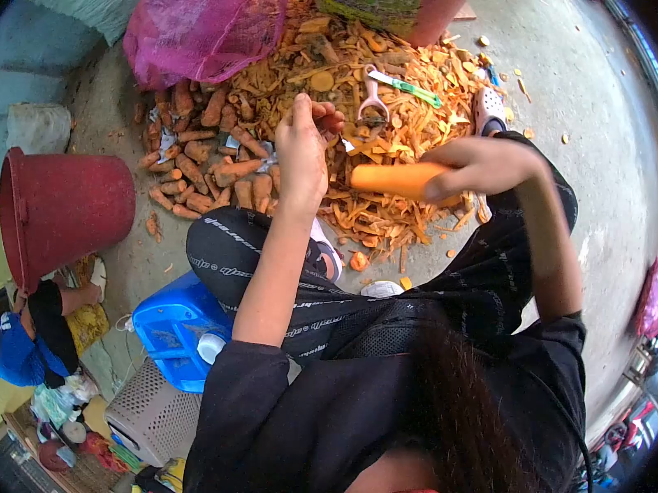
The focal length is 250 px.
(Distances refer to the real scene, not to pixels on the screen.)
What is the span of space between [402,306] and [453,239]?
445mm

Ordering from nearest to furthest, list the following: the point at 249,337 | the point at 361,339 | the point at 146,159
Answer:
1. the point at 249,337
2. the point at 361,339
3. the point at 146,159

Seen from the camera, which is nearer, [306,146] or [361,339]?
[306,146]

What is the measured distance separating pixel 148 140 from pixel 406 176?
854 millimetres

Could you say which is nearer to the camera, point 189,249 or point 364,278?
point 189,249

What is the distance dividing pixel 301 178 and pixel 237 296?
180mm

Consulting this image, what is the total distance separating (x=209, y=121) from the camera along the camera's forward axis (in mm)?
570

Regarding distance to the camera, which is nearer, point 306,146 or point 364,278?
point 306,146

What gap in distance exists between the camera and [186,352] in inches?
17.94

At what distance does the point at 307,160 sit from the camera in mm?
235

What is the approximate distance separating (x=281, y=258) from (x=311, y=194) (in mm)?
76

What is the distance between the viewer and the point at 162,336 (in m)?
0.486

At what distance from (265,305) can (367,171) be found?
0.616 feet

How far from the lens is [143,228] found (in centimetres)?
76.5

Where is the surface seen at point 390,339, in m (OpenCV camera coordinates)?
(0.082, 0.123, 0.313)

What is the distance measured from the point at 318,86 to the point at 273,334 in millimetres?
485

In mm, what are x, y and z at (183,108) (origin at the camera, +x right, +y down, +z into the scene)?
(-404, -395, 548)

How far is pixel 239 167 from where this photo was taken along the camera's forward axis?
639 mm

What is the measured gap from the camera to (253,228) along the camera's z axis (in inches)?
13.91

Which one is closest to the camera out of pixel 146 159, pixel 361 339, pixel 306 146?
pixel 306 146

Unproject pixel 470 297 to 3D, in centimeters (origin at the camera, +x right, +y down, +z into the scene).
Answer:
(21.0, 7.4, 32.6)

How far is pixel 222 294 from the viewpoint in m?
0.312

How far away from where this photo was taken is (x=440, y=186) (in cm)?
20.3
